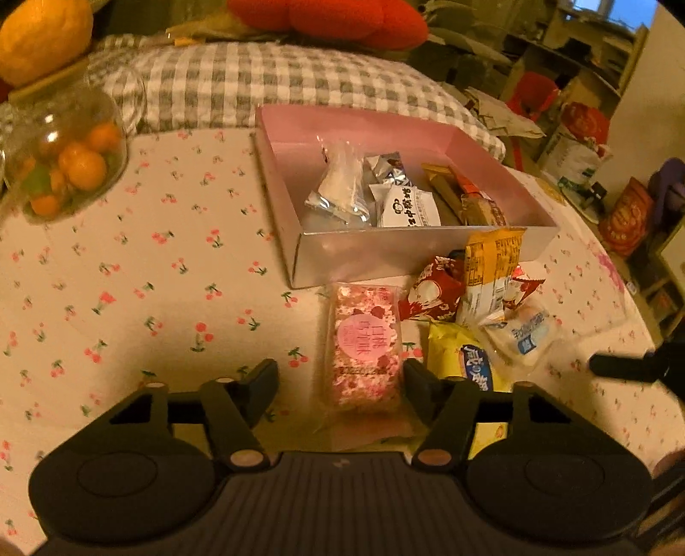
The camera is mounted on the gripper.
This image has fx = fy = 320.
Query: Consider two claims. First: the pink snack seen at x=364, y=342 is farther from the lens than the red chair seen at x=531, y=92. Second: the red chair seen at x=531, y=92 is farther from the lens than the pink snack seen at x=364, y=342. Which one is wrong, the first claim or the second claim?
Result: the first claim
Query: Measured horizontally, which side edge of the photo is a longer distance from the cherry-print cloth seen at x=141, y=273: right or left?
Result: right
Query: For a grab at the centre of this view, which way should the robot correct to get the red chair seen at x=531, y=92, left or right?
Result: right
Query: If detections are sorted by top-left-origin y in ascending order, which comes first, the pink snack seen at x=364, y=342 or the red chair seen at x=531, y=92?
Result: the red chair
Query: If this photo were rotated 90 degrees clockwise, would the red chair seen at x=531, y=92 be above or below the pink snack seen at x=364, y=342?
Result: below
